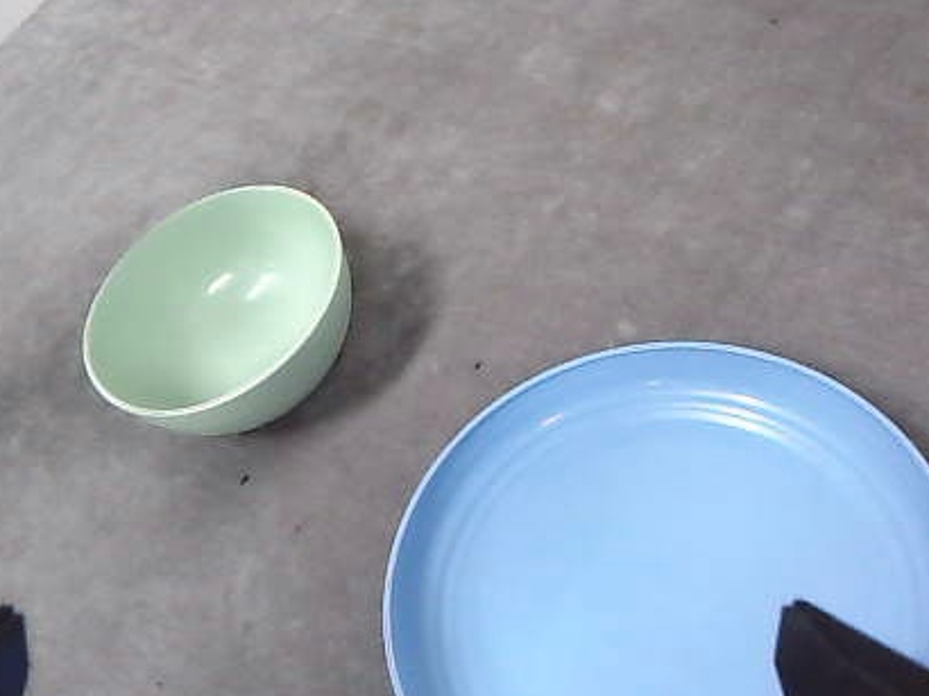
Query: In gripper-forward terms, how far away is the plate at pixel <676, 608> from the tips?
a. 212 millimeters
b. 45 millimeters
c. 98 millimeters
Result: a
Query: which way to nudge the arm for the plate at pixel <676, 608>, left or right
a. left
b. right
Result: b
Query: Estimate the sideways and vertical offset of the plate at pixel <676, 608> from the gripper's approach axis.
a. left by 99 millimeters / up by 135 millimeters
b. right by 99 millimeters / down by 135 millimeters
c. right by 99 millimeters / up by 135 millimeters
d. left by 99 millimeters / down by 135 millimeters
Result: b
